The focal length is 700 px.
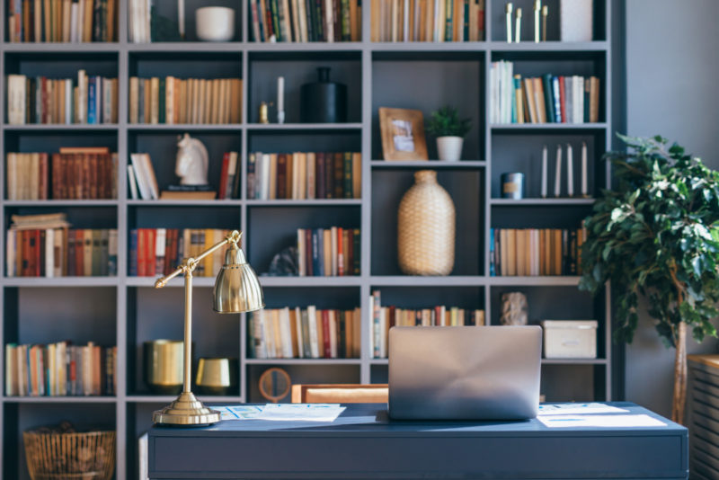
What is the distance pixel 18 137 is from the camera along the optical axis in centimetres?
375

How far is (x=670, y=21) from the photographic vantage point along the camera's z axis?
3551 millimetres

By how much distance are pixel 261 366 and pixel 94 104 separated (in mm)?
1605

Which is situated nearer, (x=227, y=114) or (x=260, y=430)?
(x=260, y=430)

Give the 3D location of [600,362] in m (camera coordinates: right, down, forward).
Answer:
(1.18, 0.60, 3.40)

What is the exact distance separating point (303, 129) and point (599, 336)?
1.84 metres

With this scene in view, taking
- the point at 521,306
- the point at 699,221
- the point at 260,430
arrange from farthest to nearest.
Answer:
the point at 521,306 > the point at 699,221 > the point at 260,430

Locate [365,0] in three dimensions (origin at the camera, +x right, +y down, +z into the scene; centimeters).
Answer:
(3, -119, 346)

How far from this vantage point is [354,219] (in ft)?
12.4

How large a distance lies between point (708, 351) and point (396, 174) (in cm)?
182

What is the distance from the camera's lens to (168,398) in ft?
11.3

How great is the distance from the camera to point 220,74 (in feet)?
12.4

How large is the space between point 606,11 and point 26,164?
9.94 ft

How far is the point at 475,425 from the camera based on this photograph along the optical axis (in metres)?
1.85

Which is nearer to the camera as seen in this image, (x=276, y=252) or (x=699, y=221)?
(x=699, y=221)

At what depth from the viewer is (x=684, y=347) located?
3217mm

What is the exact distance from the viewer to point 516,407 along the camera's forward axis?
6.15 feet

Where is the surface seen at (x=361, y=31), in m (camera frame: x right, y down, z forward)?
(0.01, -1.06, 3.56)

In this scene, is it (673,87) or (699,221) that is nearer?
(699,221)

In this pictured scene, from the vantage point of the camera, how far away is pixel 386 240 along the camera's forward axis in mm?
3748

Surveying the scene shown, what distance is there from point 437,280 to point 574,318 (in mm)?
837

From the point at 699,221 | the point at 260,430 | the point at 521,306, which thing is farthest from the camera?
the point at 521,306

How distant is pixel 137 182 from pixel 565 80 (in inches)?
87.5
